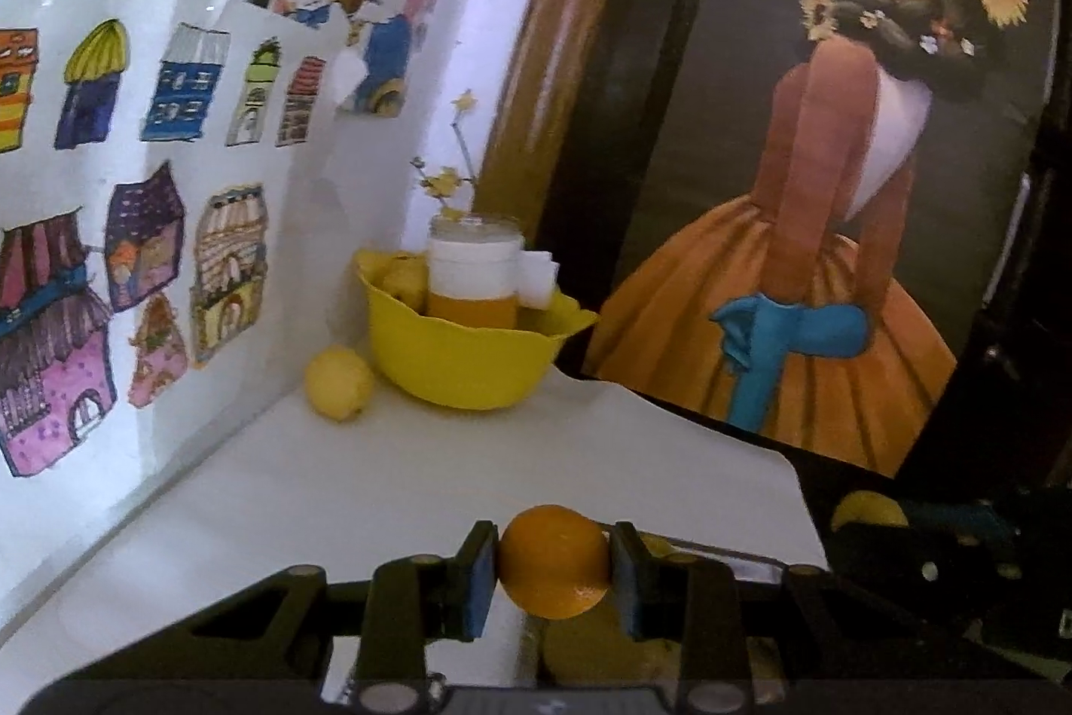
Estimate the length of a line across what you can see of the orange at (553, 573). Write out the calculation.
Actual size ≈ 3.1 cm
Endpoints: (553, 505), (553, 618)
Size in pixels = 618 − 505 = 113 px
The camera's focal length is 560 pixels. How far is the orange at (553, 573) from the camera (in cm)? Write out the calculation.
Depth = focal length × actual size ÷ size in pixels = 560 × 3.1 ÷ 113 = 15.4 cm
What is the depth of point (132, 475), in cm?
23.9
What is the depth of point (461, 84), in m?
0.51
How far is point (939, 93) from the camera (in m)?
0.59
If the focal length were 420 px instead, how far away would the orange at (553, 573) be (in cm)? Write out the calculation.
Depth = focal length × actual size ÷ size in pixels = 420 × 3.1 ÷ 113 = 11.5 cm
